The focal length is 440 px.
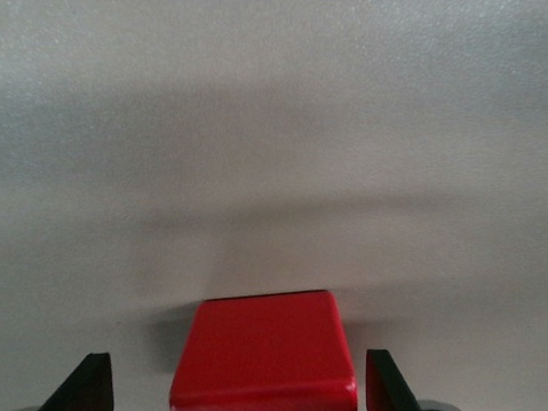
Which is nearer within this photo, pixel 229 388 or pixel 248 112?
pixel 229 388

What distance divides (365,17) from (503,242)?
0.09 meters

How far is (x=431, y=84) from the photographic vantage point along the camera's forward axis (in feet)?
0.44

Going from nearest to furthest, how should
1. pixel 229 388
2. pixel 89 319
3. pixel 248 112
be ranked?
pixel 229 388
pixel 248 112
pixel 89 319

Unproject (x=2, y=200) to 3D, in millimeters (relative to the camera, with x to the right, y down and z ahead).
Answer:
(-89, -2, 143)

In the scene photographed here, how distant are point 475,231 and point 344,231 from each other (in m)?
0.04

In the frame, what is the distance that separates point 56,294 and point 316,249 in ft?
0.30

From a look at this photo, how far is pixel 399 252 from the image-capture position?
15.0cm

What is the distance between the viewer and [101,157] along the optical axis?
0.14 m

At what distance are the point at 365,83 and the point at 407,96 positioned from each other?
1.4 centimetres

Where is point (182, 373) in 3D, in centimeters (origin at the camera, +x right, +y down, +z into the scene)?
(-2.5, 4.5, 12.0)

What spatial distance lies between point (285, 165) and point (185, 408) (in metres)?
0.07

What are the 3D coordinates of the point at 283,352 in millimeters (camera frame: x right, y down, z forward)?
(3, 41, 125)

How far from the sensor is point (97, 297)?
0.504 feet

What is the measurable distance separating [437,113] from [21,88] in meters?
0.13

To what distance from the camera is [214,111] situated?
13.6 cm

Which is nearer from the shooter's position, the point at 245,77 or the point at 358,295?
the point at 245,77

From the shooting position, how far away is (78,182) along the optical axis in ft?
0.46

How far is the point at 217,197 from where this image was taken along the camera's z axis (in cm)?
14.4

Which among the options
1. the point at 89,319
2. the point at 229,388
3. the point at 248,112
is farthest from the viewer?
the point at 89,319

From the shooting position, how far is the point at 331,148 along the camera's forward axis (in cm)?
13.9

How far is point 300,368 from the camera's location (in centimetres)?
11.9
